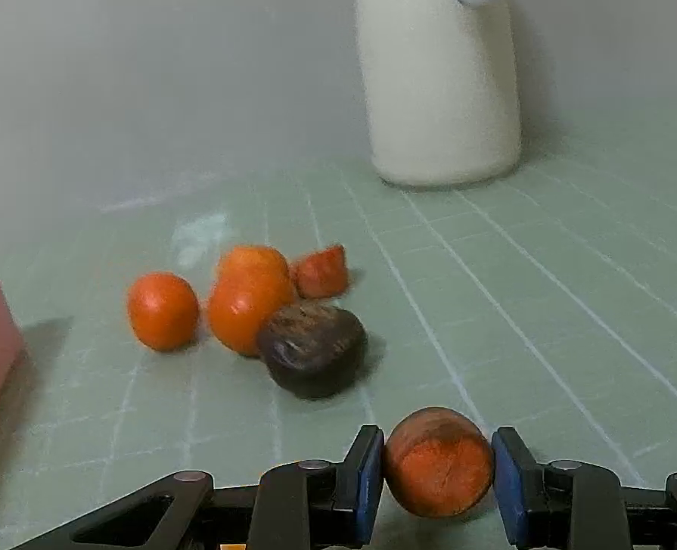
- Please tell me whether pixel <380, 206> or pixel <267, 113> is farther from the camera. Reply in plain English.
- Pixel <267, 113>.
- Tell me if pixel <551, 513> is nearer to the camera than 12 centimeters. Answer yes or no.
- yes
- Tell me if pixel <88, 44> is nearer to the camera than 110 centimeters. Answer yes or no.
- yes
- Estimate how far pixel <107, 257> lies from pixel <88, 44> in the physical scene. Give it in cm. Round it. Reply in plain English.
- About 22 centimeters, straight-line.
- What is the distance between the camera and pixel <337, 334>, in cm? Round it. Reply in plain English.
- Roughly 22 centimeters.
